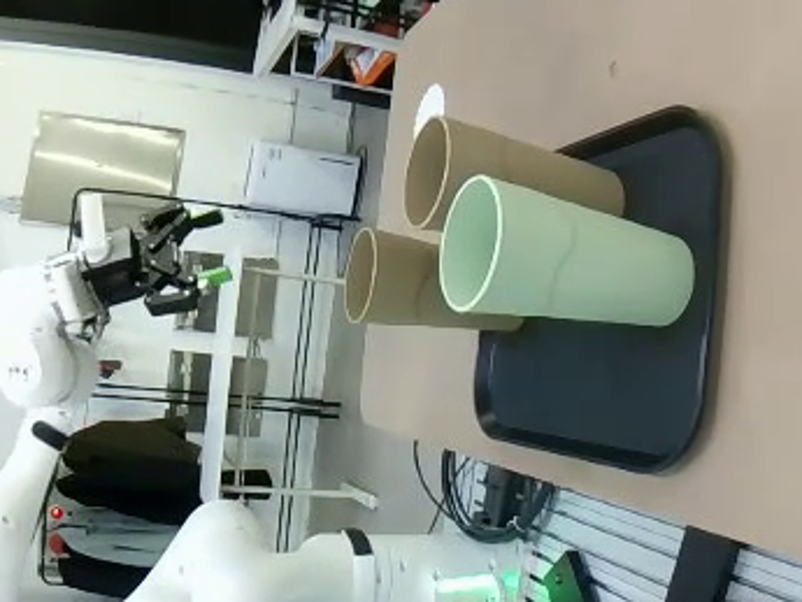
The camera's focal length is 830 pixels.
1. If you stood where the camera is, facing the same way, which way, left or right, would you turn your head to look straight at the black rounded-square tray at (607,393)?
right
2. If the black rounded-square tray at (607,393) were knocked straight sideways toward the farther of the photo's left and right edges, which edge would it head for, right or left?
left
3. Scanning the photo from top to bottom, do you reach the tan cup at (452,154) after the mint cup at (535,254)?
no
